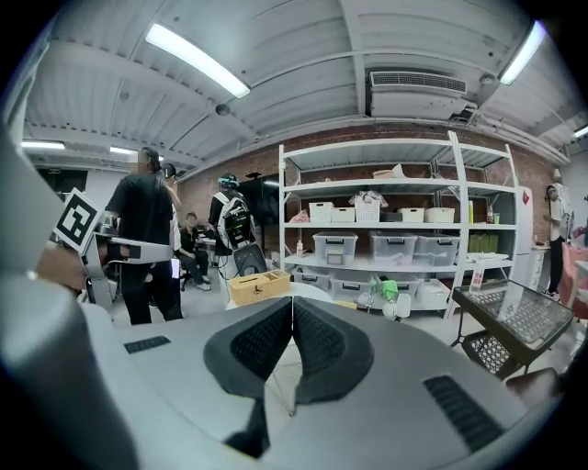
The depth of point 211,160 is 309 cm.
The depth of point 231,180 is 143 cm.
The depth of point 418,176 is 148 cm.
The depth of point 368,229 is 179 cm.
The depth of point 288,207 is 229 cm.
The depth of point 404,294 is 104 cm.
